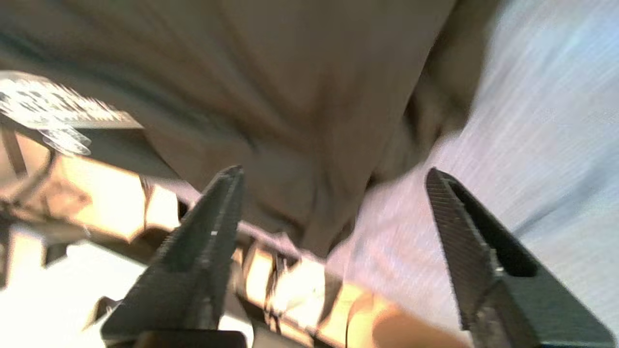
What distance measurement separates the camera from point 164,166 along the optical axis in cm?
22.4

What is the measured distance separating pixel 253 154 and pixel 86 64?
0.112 m

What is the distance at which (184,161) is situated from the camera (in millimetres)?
212

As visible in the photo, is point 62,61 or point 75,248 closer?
point 62,61

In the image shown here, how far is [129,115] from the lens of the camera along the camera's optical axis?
0.199m

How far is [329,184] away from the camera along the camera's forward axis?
20.6 cm

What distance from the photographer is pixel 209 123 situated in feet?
0.643

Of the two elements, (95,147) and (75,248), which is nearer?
(95,147)

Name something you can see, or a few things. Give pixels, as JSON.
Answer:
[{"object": "garment", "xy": [289, 97]}]

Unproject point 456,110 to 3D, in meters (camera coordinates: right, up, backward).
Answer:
(0.073, 0.032, -0.155)

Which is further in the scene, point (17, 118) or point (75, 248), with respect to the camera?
point (75, 248)

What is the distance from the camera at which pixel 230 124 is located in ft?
0.645

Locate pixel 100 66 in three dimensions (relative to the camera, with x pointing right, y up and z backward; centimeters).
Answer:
(-12.6, 6.5, -18.4)

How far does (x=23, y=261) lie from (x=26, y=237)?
37 millimetres

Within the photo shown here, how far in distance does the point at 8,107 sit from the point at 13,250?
0.334 m

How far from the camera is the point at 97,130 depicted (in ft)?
0.698

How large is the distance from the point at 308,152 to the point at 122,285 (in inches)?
13.59

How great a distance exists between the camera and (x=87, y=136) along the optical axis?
21.5cm
